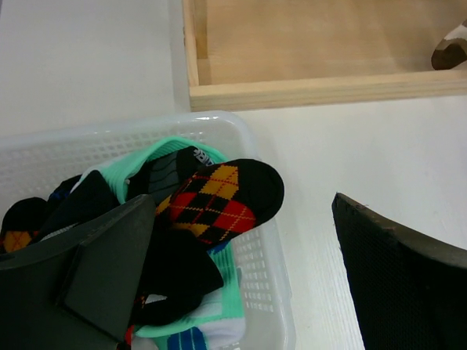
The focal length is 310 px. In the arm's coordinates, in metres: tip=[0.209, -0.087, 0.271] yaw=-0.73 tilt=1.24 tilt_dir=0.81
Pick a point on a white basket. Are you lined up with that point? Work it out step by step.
White basket: pixel (24, 166)
Going straight down, the gripper lands at: (227, 241)
Offset right in the image ≈ -0.222 m
Offset up in the image ≈ 0.077 m
Image right, in the arm's axes = (cos(yaw), sin(yaw)) = (cos(-0.73), sin(-0.73)) = (0.745, -0.667)
Image up, in the arm's axes = (-sin(yaw), cos(yaw)) = (0.667, 0.745)
Move = offset right · image right + offset up · image up = -0.222 · (0.745, -0.667) + 0.077 · (0.667, 0.745) = (-0.114, 0.205) m
Target = tip + move = (0.209, -0.087) + (-0.114, 0.205) = (0.095, 0.118) m
Distance to move = √((-0.114)² + 0.205²) = 0.235 m
Lined up (within 0.02 m)? 0.235 ≥ 0.02, so no
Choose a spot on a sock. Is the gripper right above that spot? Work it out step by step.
Sock: pixel (233, 196)
Going straight down, the gripper lands at: (227, 241)
Offset right in the image ≈ 0.004 m
Offset up in the image ≈ 0.039 m
Image right, in the arm's axes = (cos(yaw), sin(yaw)) = (cos(-0.73), sin(-0.73)) = (0.745, -0.667)
Image up, in the arm's axes = (-sin(yaw), cos(yaw)) = (0.667, 0.745)
Move = offset right · image right + offset up · image up = 0.004 · (0.745, -0.667) + 0.039 · (0.667, 0.745) = (0.029, 0.026) m
Target = tip + move = (0.209, -0.087) + (0.029, 0.026) = (0.238, -0.061) m
Distance to move = √(0.029² + 0.026²) = 0.039 m
Lined up (within 0.02 m)? 0.039 ≥ 0.02, so no
